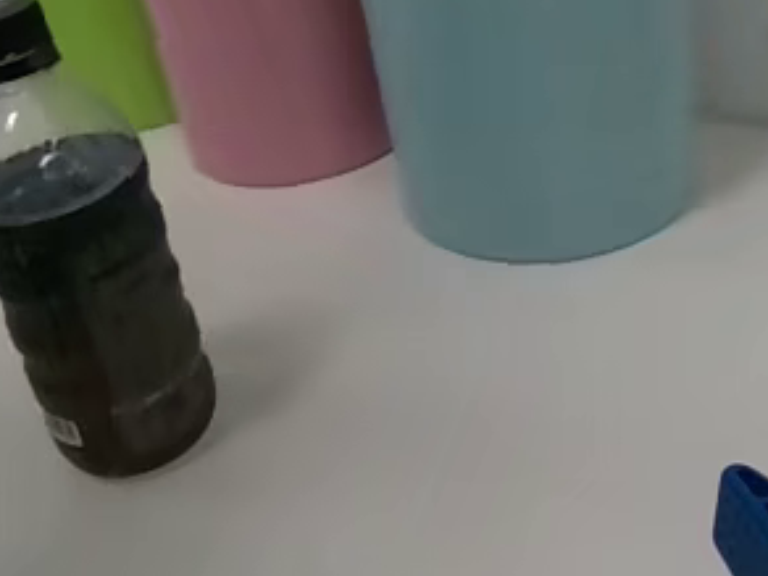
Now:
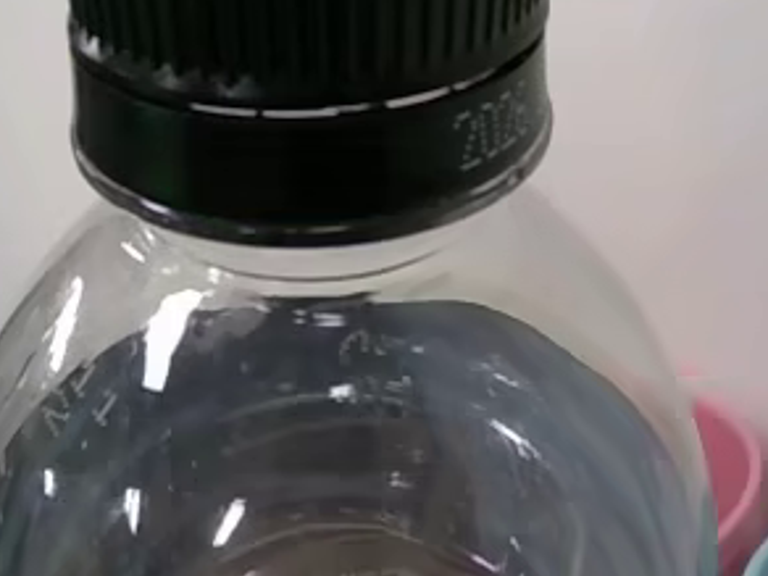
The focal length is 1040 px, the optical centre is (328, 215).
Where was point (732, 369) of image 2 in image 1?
out of view
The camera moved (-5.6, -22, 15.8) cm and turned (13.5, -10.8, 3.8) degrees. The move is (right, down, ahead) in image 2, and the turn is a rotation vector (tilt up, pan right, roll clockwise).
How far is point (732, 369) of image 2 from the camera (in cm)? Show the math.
In image 1: out of view, so can't triangulate
Depth by eye ≈ 46.6 cm
